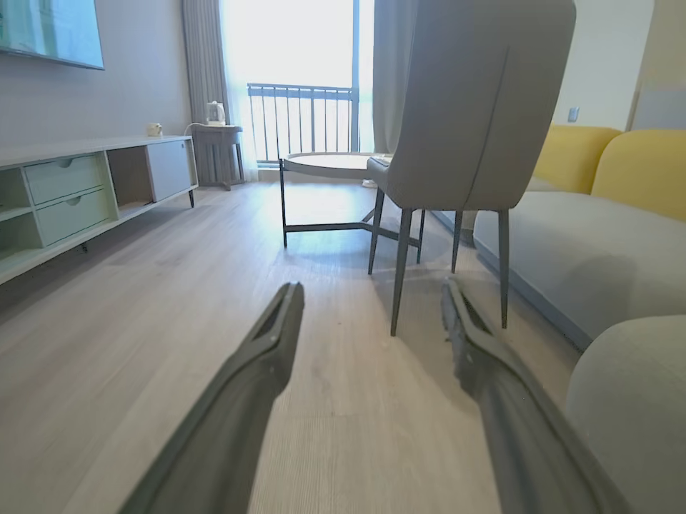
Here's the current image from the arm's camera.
Tell me how far into the scene the small round table at (x=326, y=164) sits, measured from the camera. [feet] No need to be exact. Answer in JSON. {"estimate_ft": 5}
Can you tell me whether point (x=681, y=185) or the grey chair at (x=469, y=106) is closer to the camera? Answer in JSON. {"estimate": "grey chair at (x=469, y=106)"}
How far into the scene is the low TV cabinet at (x=32, y=208), counting from the camera, in feet? No need to be exact. Answer in JSON. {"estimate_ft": 4}
What depth does the camera see point (x=653, y=120) at, in feet? No need to be exact. Answer in JSON. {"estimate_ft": 6}
Work out which of point (x=209, y=134) and point (x=652, y=303) is closer to the camera. Answer in JSON. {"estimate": "point (x=652, y=303)"}
Check the photo: how much farther is point (x=190, y=25) than point (x=431, y=250), in feet? No need to be exact. Answer in JSON. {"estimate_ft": 4}
What's the depth of point (x=663, y=313) in this frame, in feet? No need to be exact. Answer in JSON. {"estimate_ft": 2}
